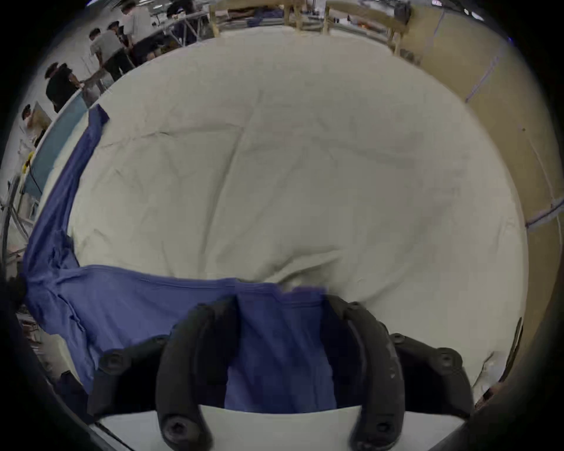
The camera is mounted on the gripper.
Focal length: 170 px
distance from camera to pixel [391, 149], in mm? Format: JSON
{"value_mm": 139}
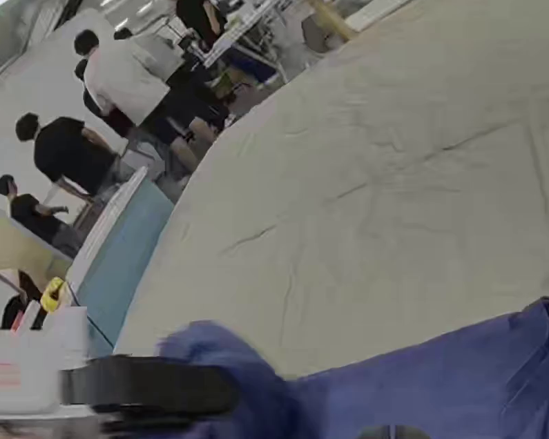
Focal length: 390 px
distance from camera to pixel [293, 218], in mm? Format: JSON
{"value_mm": 588}
